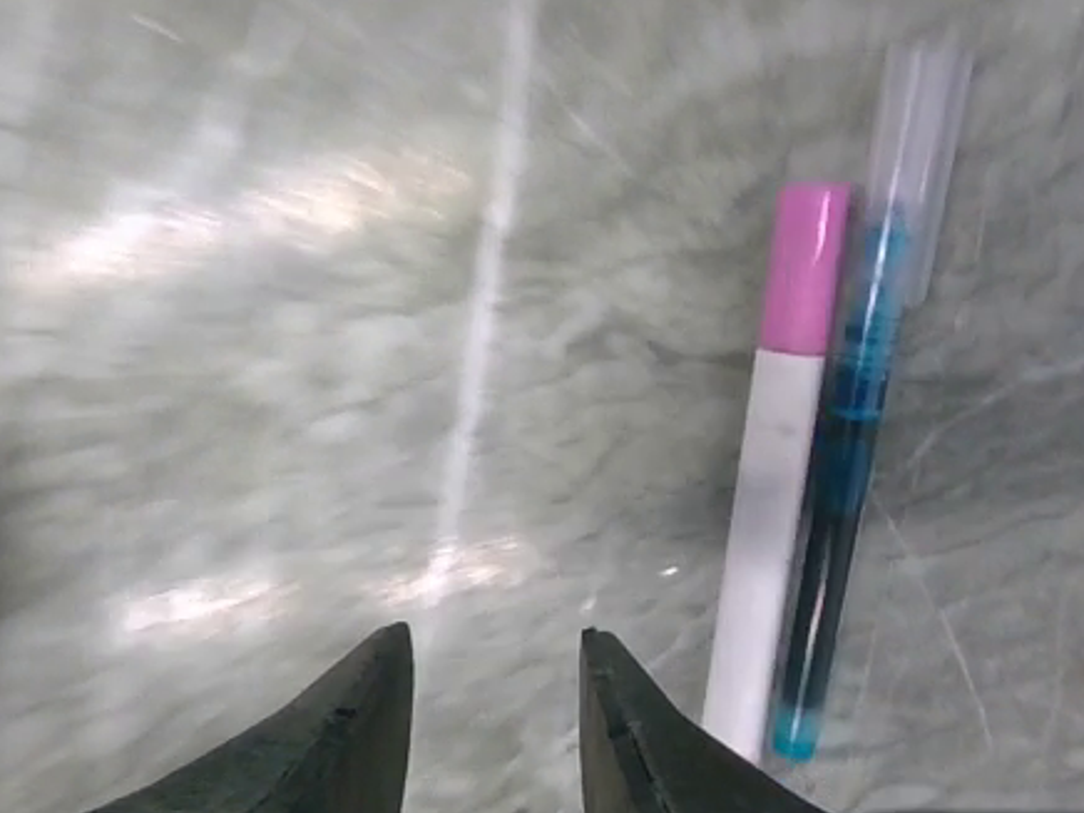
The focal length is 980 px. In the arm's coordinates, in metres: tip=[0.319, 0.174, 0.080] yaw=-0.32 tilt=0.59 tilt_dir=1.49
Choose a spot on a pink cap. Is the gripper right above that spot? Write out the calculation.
Pink cap: pixel (814, 210)
Spot straight below the gripper: (552, 529)
Offset right in the picture ≈ 0.049 m
Offset up in the picture ≈ 0.065 m
Picture right, in the arm's axes = (cos(yaw), sin(yaw)) = (cos(-0.32), sin(-0.32)) = (0.949, -0.315)
Picture up, in the arm's axes = (-sin(yaw), cos(yaw)) = (0.315, 0.949)
Move = offset right × picture right + offset up × picture up = 0.049 × (0.949, -0.315) + 0.065 × (0.315, 0.949) = (0.067, 0.046) m
Target = tip + move = (0.319, 0.174) + (0.067, 0.046) = (0.386, 0.220) m
Distance to move = √(0.067² + 0.046²) = 0.081 m
Lined up (within 0.02 m)? 0.081 ≥ 0.02, so no
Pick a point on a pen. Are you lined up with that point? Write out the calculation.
Pen: pixel (913, 135)
Spot straight below the gripper: (552, 529)
Offset right in the picture ≈ 0.067 m
Offset up in the picture ≈ 0.078 m
Picture right, in the arm's axes = (cos(yaw), sin(yaw)) = (cos(-0.32), sin(-0.32)) = (0.949, -0.315)
Picture up, in the arm's axes = (-sin(yaw), cos(yaw)) = (0.315, 0.949)
Move = offset right × picture right + offset up × picture up = 0.067 × (0.949, -0.315) + 0.078 × (0.315, 0.949) = (0.088, 0.053) m
Target = tip + move = (0.319, 0.174) + (0.088, 0.053) = (0.407, 0.227) m
Distance to move = √(0.088² + 0.053²) = 0.103 m
Lined up (within 0.02 m)? 0.103 ≥ 0.02, so no
